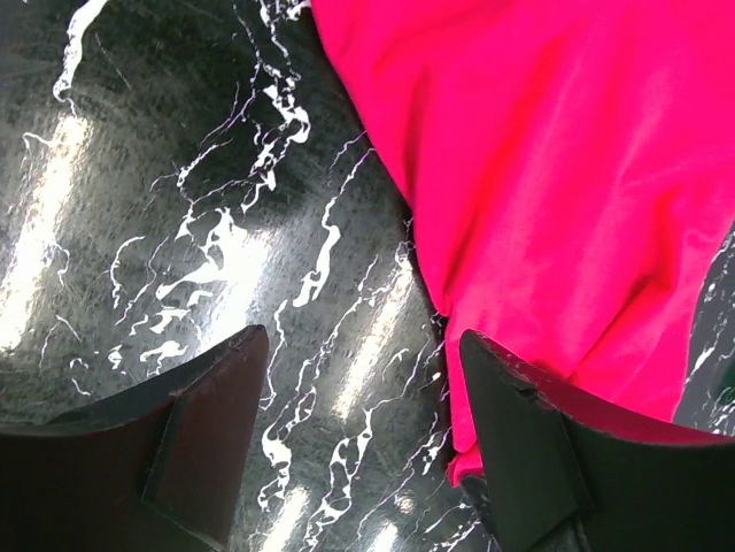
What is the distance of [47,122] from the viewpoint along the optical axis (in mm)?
190

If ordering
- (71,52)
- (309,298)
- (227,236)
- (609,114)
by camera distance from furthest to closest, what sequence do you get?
(609,114) > (309,298) > (227,236) > (71,52)

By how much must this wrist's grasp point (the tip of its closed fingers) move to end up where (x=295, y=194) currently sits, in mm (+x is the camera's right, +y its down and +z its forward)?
(-38, -65, 92)

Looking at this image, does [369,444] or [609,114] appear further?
[369,444]

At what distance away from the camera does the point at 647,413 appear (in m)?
0.395

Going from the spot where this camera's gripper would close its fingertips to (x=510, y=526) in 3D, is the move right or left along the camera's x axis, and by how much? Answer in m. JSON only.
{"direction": "right", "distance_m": 0.033}

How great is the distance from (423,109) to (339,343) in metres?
0.146

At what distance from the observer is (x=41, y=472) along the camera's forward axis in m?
0.051

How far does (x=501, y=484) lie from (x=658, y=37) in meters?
0.310

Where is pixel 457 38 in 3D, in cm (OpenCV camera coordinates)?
(4.4, -12.0, 22.1)

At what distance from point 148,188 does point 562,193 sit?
0.800 ft

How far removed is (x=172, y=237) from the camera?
225 millimetres

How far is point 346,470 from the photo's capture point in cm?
32.3

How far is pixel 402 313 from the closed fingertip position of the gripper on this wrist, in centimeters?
14.7

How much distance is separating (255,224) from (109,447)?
0.616 feet

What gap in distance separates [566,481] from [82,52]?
23.0 centimetres

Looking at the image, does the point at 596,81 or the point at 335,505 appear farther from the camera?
the point at 335,505

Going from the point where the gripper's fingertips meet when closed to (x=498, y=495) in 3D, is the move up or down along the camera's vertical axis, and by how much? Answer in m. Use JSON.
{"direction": "down", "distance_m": 0.032}

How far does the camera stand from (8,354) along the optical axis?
0.706 feet

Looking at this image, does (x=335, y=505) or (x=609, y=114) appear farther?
(x=335, y=505)

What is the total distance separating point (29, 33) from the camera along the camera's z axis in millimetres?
178

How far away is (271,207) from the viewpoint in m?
0.239

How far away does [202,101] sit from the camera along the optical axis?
0.210 metres

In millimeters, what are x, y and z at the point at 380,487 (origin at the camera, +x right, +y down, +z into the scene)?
(9, 159, 342)

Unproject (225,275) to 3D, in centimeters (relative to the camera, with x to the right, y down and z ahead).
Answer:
(-7.8, -0.3, 24.2)

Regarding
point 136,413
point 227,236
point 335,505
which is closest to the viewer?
point 136,413

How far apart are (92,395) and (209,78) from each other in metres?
0.174
